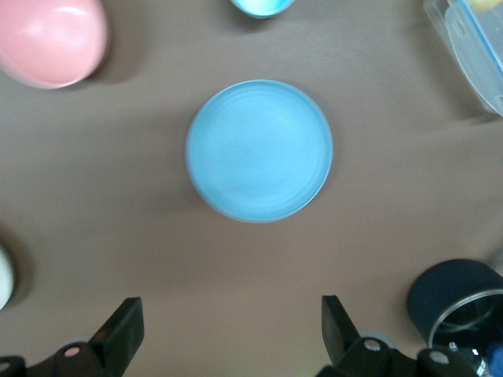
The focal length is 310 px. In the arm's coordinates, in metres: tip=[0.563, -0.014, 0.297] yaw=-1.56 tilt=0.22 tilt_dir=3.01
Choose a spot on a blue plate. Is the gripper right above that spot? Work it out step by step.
Blue plate: pixel (259, 151)
Going straight down, the gripper lands at: (250, 162)
Error right in the image ≈ 0.014 m
Error up in the image ≈ 0.017 m
Image right, in the arm's axes = (cos(yaw), sin(yaw)) = (cos(-1.56), sin(-1.56)) = (0.011, -1.000)
Image up, in the arm's axes = (-sin(yaw), cos(yaw)) = (1.000, 0.011)
Move = error right × image right + error up × image up = 0.014 × (0.011, -1.000) + 0.017 × (1.000, 0.011) = (0.017, -0.014) m
Goal = tip + move = (0.563, -0.014) + (0.017, -0.014) = (0.580, -0.028) m
Length of the move = √(0.017² + (-0.014)²) = 0.022 m
Lined up (within 0.02 m)? 0.022 ≥ 0.02, so no
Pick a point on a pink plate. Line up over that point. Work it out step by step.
Pink plate: pixel (53, 39)
Going straight down, the gripper lands at: (250, 162)
Error right in the image ≈ -0.252 m
Error up in the image ≈ 0.168 m
Image right, in the arm's axes = (cos(yaw), sin(yaw)) = (cos(-1.56), sin(-1.56)) = (0.011, -1.000)
Image up, in the arm's axes = (-sin(yaw), cos(yaw)) = (1.000, 0.011)
Move = error right × image right + error up × image up = -0.252 × (0.011, -1.000) + 0.168 × (1.000, 0.011) = (0.165, 0.254) m
Goal = tip + move = (0.563, -0.014) + (0.165, 0.254) = (0.728, 0.240) m
Length of the move = √(0.165² + 0.254²) = 0.303 m
Lined up before moving (within 0.02 m)? 0.303 ≥ 0.02, so no
